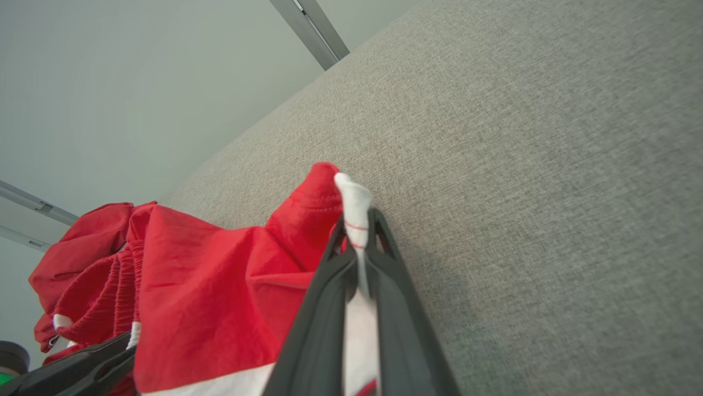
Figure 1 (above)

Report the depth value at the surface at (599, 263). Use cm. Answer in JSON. {"answer_cm": 9.5}
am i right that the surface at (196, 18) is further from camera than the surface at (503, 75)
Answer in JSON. {"answer": true}
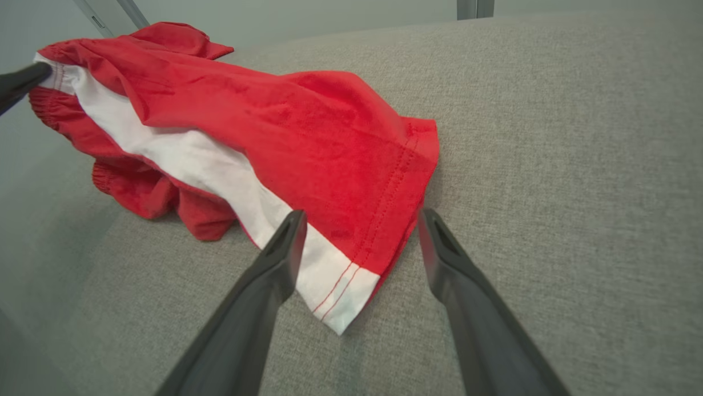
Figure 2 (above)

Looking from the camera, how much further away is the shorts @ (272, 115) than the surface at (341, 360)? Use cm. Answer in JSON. {"answer_cm": 3.5}
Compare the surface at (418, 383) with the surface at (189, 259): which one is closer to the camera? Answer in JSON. {"answer": "surface at (418, 383)"}
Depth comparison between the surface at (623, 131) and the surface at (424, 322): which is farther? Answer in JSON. {"answer": "surface at (623, 131)"}
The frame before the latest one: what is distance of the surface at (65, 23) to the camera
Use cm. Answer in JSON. {"answer_cm": 47.6}
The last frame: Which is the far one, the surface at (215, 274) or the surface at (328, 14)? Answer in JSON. {"answer": "surface at (328, 14)"}
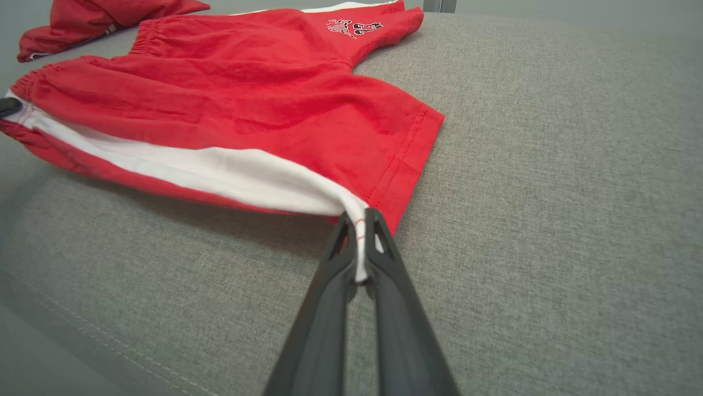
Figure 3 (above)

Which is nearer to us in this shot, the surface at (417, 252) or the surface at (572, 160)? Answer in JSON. {"answer": "surface at (417, 252)"}
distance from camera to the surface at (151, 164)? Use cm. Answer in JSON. {"answer_cm": 16.1}
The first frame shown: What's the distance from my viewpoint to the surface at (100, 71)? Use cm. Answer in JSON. {"answer_cm": 54.1}
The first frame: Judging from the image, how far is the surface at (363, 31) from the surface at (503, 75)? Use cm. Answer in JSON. {"answer_cm": 49.4}
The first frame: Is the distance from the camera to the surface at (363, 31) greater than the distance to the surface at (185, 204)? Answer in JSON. {"answer": true}
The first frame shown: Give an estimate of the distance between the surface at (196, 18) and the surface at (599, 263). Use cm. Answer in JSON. {"answer_cm": 66.1}
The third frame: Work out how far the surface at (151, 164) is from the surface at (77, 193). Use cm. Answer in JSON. {"answer_cm": 8.0}
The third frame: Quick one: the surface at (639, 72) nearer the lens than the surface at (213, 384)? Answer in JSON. {"answer": false}
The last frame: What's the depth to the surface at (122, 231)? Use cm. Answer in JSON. {"answer_cm": 16.8}
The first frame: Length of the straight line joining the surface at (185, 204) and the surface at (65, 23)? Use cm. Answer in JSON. {"answer_cm": 47.8}
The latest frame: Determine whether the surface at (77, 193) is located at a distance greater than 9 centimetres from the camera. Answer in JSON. {"answer": true}
